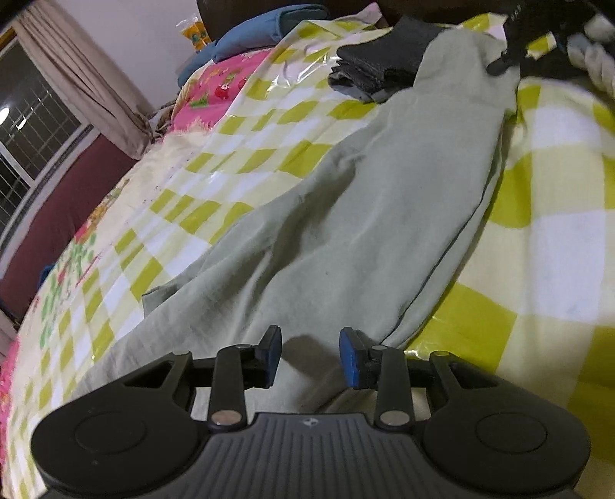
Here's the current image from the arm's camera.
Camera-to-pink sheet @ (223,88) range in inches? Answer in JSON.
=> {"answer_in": 25.6}
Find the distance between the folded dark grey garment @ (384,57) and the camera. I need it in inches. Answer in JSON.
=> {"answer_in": 12.3}
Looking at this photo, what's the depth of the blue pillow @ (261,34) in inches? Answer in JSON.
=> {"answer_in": 21.9}
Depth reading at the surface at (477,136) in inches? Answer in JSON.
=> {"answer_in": 7.5}
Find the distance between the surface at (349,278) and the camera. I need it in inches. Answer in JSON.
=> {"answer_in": 7.1}
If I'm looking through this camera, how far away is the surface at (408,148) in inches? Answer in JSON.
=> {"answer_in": 8.9}
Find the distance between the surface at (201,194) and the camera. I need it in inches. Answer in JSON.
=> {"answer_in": 16.6}
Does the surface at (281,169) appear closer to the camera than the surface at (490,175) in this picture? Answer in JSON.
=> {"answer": false}
